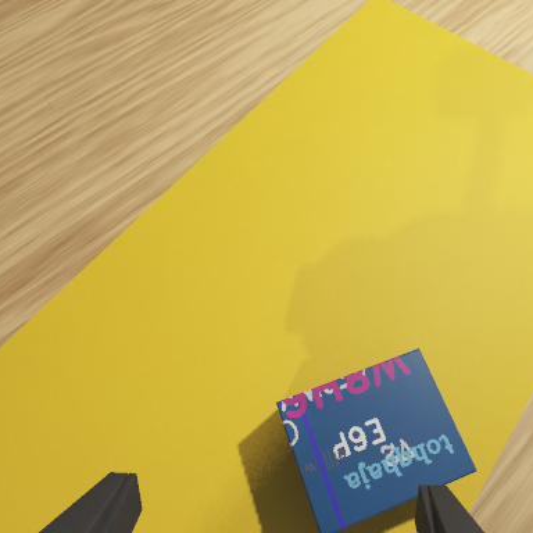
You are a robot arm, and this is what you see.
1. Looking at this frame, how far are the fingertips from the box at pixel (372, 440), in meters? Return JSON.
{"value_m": 0.082}
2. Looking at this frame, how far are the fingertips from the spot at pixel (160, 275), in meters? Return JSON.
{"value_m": 0.155}
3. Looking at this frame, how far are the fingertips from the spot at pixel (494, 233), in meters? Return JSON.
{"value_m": 0.198}
